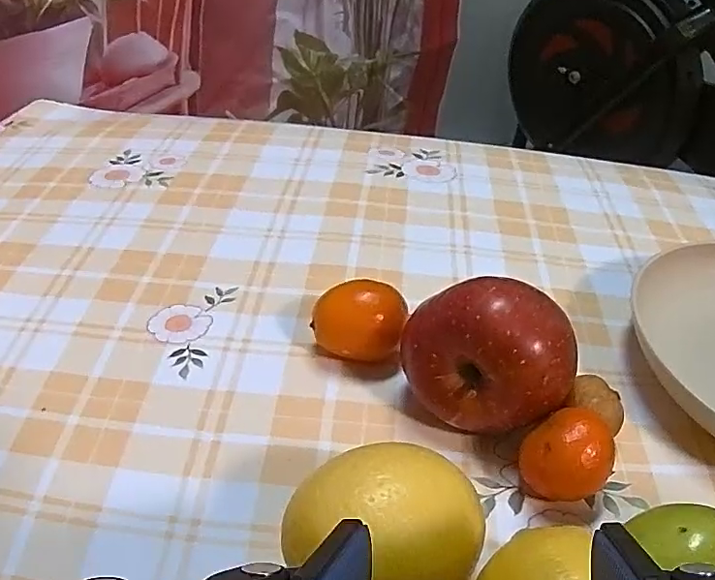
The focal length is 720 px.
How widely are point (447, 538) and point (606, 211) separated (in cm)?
33.5

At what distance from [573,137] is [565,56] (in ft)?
0.581

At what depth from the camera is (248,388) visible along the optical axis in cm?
29.9

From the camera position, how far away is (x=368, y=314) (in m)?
0.302

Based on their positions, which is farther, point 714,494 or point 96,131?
point 96,131

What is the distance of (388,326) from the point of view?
0.303 metres

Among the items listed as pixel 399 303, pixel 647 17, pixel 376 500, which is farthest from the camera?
pixel 647 17

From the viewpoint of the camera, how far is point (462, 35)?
157.2 centimetres

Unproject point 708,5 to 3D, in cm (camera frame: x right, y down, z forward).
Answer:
(63.4, -55.8, 117.8)

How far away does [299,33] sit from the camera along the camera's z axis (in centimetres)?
86.7

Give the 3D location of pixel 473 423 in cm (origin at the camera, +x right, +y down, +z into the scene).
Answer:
(4.3, 5.0, 26.7)

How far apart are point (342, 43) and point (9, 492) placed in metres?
0.801

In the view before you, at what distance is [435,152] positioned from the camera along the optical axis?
1.731ft

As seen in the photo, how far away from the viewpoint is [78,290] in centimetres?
35.1

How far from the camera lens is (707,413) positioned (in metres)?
0.261

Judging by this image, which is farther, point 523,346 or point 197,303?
point 197,303

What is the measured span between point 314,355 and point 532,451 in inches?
4.43

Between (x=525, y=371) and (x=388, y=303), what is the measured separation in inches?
2.96

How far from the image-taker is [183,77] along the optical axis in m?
0.766

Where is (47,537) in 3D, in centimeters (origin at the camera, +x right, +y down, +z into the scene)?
(-11.2, 8.3, 22.8)

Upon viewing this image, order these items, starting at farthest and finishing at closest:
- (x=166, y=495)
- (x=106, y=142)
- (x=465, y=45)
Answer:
(x=465, y=45) → (x=106, y=142) → (x=166, y=495)

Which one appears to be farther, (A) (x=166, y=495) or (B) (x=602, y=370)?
(B) (x=602, y=370)

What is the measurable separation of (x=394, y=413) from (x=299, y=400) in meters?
0.039
